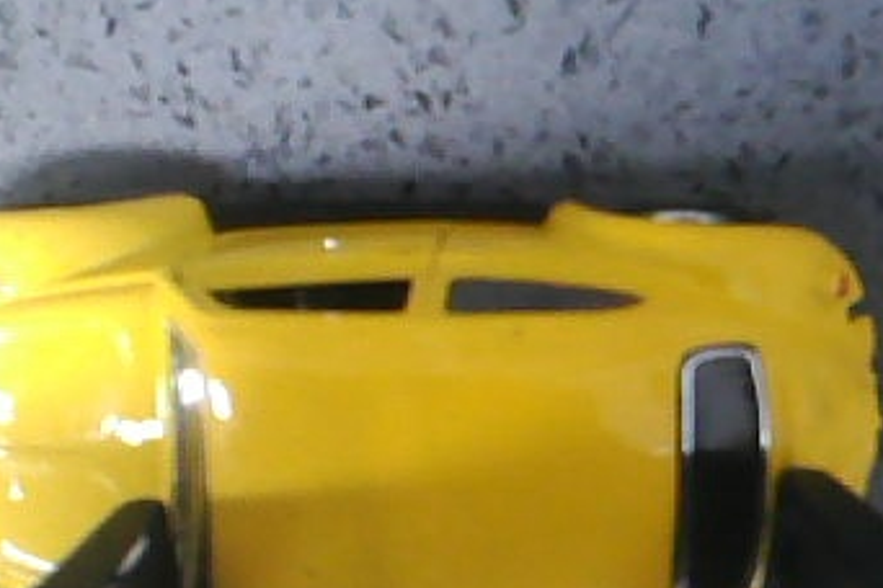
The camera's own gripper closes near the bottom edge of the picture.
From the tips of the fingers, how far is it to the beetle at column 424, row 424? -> roughly 0.018 m
